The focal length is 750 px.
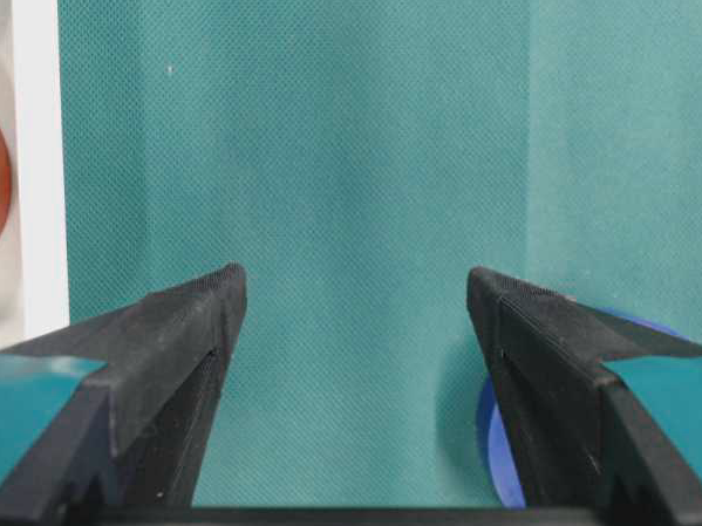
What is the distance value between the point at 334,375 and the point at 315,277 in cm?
3.1

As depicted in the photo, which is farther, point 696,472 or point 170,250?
point 170,250

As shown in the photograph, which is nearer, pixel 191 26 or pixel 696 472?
pixel 696 472

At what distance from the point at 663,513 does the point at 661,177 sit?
0.559 feet

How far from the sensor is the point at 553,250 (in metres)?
0.233

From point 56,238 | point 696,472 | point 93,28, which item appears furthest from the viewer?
point 93,28

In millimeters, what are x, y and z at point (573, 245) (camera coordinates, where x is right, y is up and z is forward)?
(69, 5, 234)

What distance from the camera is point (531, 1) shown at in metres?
0.228

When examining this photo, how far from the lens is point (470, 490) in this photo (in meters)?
0.237

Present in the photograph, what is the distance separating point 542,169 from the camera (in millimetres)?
231

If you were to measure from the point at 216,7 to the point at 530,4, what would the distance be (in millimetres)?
95

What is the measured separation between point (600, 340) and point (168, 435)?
0.250 ft

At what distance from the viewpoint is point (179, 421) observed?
0.136 meters

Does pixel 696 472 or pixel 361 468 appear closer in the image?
pixel 696 472

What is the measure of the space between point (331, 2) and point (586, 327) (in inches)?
5.75

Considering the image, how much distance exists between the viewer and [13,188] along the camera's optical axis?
21.7 centimetres

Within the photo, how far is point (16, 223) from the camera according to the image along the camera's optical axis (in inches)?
8.63

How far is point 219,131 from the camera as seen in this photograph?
8.83 inches

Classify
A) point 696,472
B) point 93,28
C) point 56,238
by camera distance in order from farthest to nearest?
point 93,28
point 56,238
point 696,472

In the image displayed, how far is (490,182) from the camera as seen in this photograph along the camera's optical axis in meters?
0.231

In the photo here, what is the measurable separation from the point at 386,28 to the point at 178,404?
0.453ft

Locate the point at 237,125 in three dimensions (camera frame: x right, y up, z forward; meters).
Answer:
(-0.034, 0.041, 0.225)

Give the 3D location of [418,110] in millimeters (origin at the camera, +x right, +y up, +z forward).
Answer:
(21, 47, 228)
